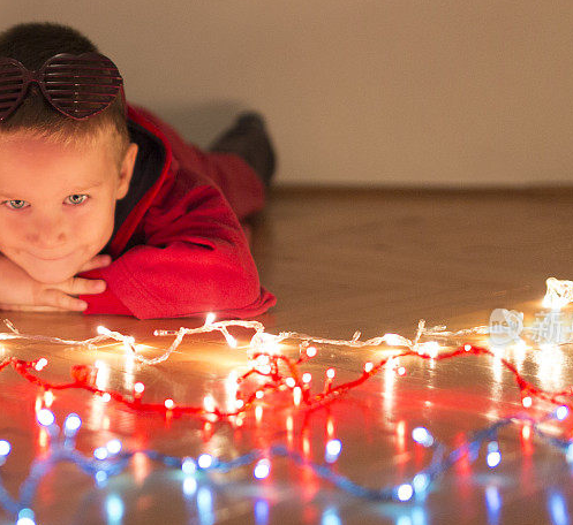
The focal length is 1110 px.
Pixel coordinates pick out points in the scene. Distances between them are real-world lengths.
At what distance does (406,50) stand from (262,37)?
34 centimetres

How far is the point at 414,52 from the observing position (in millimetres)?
2613

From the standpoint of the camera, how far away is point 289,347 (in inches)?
46.4

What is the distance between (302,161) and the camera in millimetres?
2702

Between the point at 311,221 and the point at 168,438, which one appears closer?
the point at 168,438

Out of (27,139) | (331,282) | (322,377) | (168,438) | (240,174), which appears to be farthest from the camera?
(240,174)

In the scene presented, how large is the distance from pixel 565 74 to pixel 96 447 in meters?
1.95

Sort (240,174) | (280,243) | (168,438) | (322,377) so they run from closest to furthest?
(168,438), (322,377), (280,243), (240,174)

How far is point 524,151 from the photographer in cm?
259

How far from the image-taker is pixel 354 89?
266cm

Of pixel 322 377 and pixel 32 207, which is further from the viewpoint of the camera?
pixel 32 207

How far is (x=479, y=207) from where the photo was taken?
2318mm

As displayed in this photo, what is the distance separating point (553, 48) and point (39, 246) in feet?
5.25

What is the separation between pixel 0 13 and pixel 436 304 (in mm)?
1590

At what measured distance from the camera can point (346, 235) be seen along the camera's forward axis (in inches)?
78.2

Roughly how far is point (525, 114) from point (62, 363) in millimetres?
1725

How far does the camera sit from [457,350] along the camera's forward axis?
1.14 m

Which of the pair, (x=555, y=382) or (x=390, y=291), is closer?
(x=555, y=382)

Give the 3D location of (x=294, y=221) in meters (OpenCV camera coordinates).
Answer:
(0.02, -0.08, 2.18)

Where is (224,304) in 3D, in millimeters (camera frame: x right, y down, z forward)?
(-74, 50, 1318)

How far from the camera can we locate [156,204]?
148 centimetres

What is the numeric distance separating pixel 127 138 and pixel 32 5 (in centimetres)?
129

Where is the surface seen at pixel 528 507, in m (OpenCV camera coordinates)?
(0.16, 0.16, 0.73)
